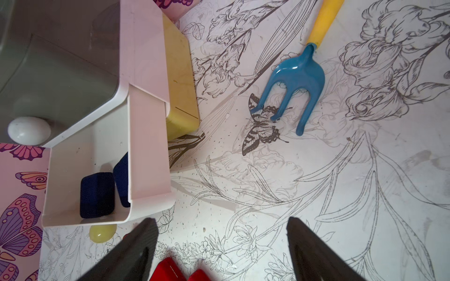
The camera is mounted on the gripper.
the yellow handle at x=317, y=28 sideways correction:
right: 12.4 cm
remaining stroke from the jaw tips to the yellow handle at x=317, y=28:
18.1 cm
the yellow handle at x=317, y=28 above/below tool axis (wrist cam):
up: 11.4 cm
